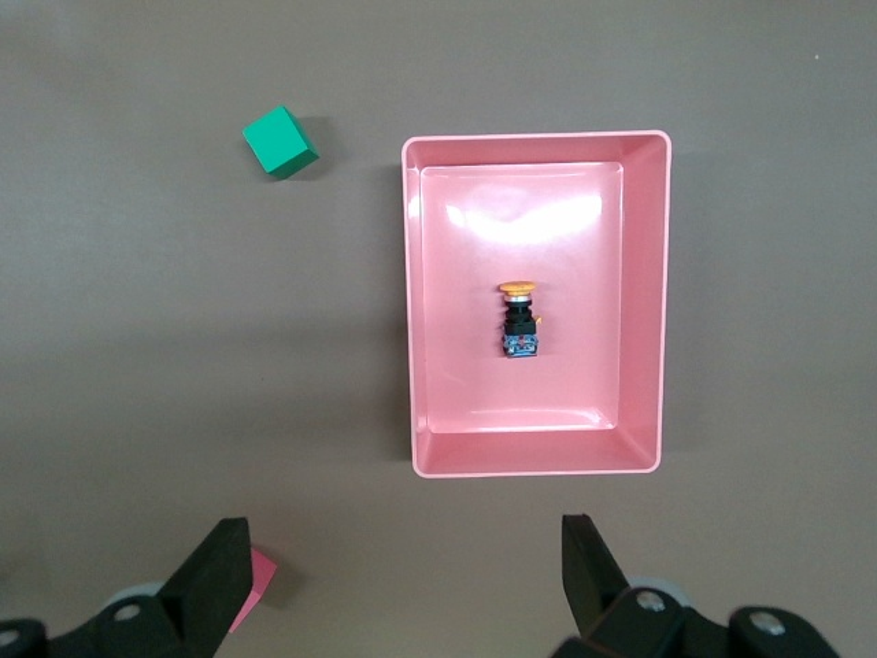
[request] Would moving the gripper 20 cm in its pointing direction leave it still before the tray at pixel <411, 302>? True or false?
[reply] True.
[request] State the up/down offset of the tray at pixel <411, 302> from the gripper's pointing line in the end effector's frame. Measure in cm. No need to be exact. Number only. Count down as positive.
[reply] -5
